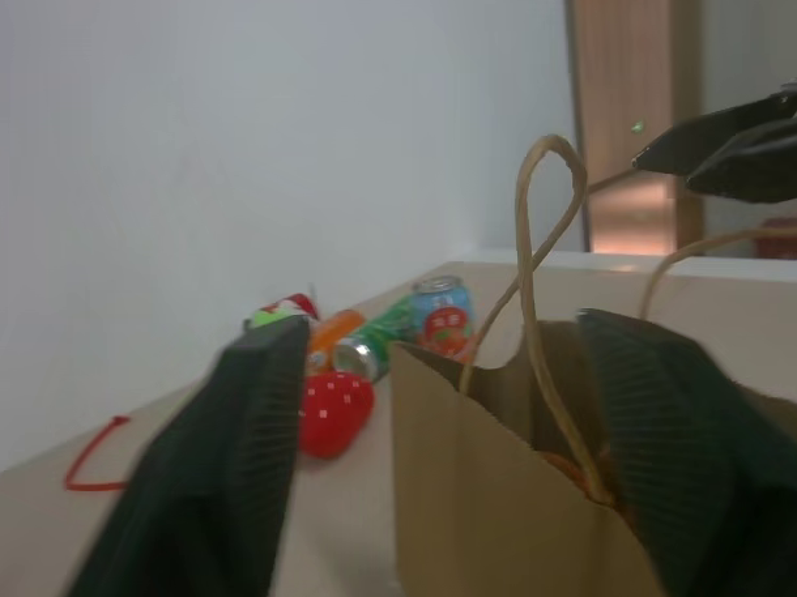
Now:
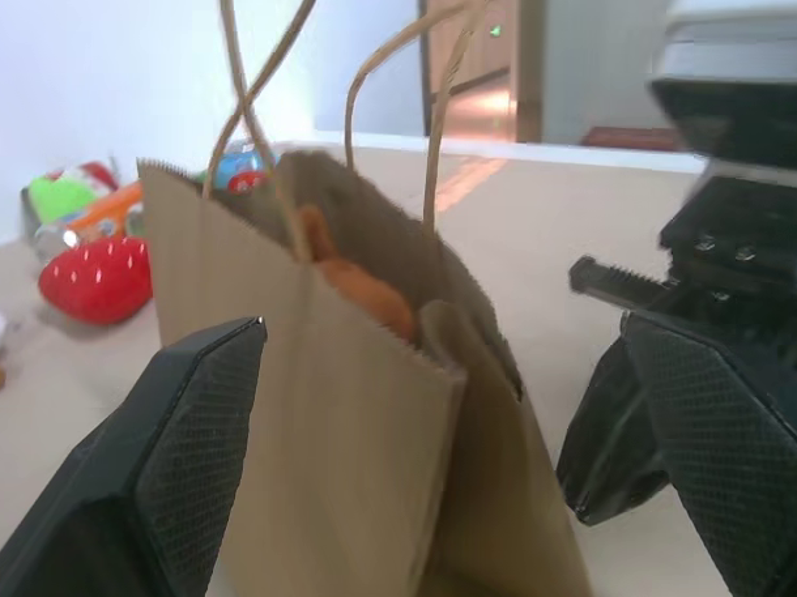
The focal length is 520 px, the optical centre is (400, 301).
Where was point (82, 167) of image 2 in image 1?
[291, 299]
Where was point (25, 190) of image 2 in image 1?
[247, 321]
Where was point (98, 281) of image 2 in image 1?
[323, 417]
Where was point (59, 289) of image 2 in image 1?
hidden
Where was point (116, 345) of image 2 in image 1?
[336, 479]
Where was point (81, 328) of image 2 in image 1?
[302, 458]
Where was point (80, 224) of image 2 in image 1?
hidden
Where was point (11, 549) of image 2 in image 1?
on the gripper
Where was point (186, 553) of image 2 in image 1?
on the gripper
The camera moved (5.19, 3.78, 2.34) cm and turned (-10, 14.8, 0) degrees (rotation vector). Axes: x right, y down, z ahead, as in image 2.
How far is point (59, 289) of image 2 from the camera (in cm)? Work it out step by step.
Same point in image 1: hidden, so can't triangulate
Depth by eye ~ 38.3 cm
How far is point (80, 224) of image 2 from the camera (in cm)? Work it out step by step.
Same point in image 1: hidden, so can't triangulate
Depth by eye ~ 46.5 cm
